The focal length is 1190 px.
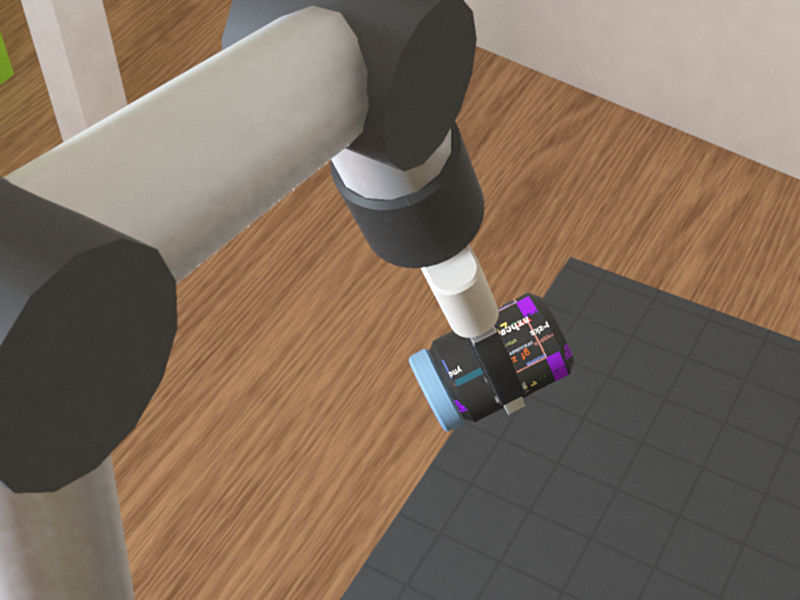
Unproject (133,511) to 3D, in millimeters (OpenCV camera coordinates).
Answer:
(-483, 383, 2160)

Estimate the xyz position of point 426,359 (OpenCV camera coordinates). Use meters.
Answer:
(0.017, 0.039, 0.773)

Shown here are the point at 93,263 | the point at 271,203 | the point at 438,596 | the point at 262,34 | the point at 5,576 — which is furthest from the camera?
the point at 438,596

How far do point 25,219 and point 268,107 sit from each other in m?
0.128

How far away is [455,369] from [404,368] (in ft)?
5.299

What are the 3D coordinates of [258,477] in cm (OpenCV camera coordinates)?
(-26.2, 32.8, 220.3)

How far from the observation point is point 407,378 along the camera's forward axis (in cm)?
235.5

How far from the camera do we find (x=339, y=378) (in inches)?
92.89

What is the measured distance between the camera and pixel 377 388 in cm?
233.9

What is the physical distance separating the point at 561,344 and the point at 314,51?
35.3 centimetres

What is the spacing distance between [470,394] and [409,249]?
0.608 ft

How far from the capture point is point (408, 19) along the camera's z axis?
1.565 feet

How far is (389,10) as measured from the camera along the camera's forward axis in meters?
0.481

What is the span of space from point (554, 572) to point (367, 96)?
0.640 metres

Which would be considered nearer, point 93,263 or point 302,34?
point 93,263

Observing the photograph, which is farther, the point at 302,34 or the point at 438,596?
the point at 438,596

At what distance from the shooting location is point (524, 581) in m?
1.013

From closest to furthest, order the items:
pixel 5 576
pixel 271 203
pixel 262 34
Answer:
pixel 5 576 → pixel 271 203 → pixel 262 34

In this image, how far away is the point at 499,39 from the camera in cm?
305.0

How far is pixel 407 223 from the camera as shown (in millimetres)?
580

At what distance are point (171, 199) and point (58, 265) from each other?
7.7cm

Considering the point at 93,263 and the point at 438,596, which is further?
the point at 438,596

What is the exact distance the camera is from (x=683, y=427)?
1.120 m
